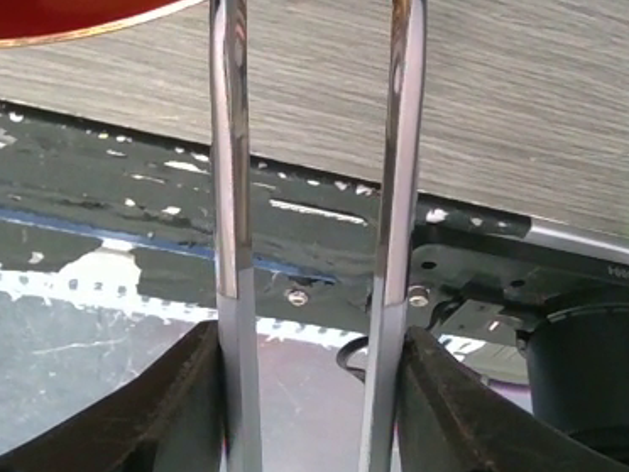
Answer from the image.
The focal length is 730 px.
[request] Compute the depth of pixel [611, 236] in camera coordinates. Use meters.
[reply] 0.290
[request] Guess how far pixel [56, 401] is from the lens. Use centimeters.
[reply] 46.6
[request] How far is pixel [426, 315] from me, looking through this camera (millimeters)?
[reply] 334
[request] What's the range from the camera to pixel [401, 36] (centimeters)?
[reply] 11.1
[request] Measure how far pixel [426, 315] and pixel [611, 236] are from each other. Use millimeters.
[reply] 88
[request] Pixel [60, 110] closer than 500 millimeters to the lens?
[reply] yes
